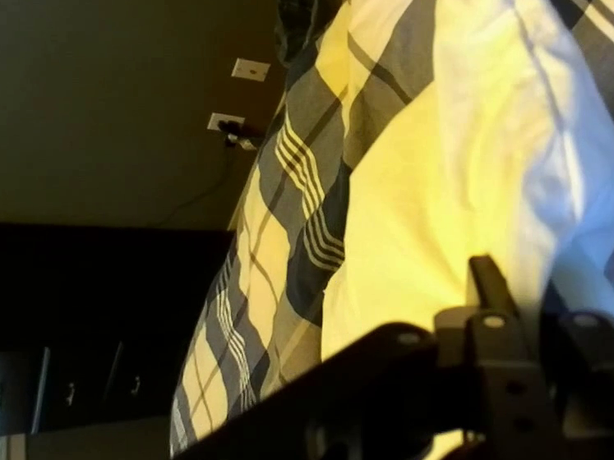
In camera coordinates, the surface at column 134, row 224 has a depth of 2.38 meters.
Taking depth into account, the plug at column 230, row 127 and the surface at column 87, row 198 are 0.55 meters apart.
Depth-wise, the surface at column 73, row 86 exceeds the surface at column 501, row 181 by 1.72 meters.
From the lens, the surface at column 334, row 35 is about 0.59 meters away.
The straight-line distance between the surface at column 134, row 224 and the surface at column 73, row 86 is 0.64 meters.
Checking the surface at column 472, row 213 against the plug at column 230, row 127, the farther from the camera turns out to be the plug at column 230, row 127.
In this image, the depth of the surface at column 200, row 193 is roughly 2.34 meters.
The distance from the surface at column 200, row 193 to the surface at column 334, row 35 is 1.80 meters.
